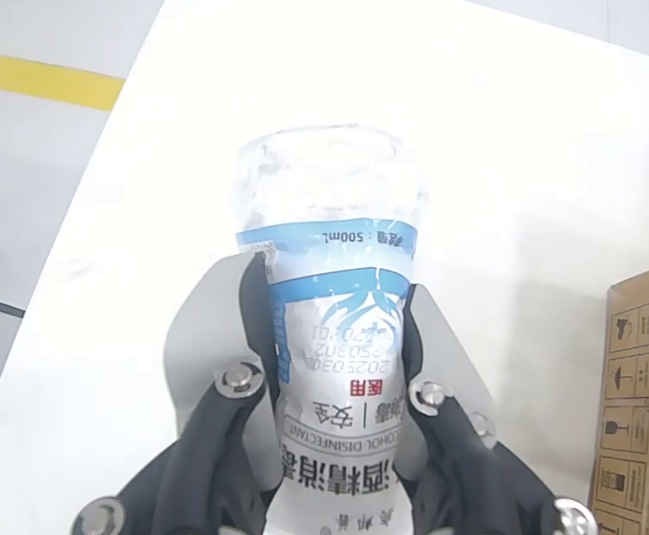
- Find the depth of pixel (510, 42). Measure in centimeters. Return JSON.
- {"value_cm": 42.9}
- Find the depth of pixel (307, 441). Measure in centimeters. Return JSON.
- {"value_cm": 11.4}
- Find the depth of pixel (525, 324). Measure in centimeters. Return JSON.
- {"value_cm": 33.5}
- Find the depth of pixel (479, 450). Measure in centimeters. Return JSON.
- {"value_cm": 7.8}
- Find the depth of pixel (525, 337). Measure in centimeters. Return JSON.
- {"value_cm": 33.1}
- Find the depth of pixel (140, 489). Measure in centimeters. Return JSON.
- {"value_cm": 7.6}
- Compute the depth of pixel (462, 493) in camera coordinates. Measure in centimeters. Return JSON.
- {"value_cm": 7.1}
